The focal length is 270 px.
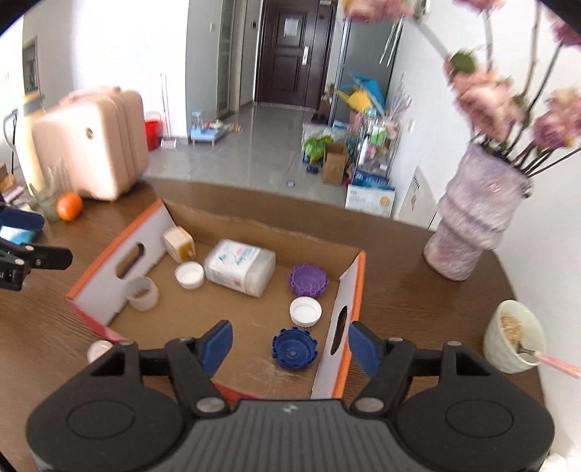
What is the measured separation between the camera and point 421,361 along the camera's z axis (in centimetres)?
8.4

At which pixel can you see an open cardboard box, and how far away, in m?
(124,265), 0.334 m

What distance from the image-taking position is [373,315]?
36.6cm

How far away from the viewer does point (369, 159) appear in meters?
1.763

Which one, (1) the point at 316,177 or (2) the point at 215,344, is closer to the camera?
(2) the point at 215,344

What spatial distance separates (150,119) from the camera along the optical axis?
7.582 ft

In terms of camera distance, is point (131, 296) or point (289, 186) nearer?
point (131, 296)

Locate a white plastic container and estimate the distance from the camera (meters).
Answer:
(240, 267), 0.345 meters

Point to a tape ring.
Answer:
[143, 293]

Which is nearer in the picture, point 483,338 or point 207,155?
point 483,338

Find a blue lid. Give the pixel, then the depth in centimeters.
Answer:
[293,349], 30.2 centimeters

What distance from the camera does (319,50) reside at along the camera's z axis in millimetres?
3236

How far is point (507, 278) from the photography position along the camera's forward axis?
465mm

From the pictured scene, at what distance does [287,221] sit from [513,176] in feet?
1.297

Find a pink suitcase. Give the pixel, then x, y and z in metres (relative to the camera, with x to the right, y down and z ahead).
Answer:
(91, 145), at (-0.393, -0.230, 0.384)

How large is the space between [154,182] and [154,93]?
2.423m

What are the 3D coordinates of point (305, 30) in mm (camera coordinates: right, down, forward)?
(204, -3586, 3022)

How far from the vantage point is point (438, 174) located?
0.983 metres

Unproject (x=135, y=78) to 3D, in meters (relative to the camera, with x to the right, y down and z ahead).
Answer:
(-1.623, -1.910, 1.959)

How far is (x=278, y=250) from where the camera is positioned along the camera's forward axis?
39.0 centimetres

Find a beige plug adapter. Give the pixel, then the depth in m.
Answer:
(178,244), 0.368 m

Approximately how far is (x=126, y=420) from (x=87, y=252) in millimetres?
480

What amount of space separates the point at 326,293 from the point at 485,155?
0.314 m
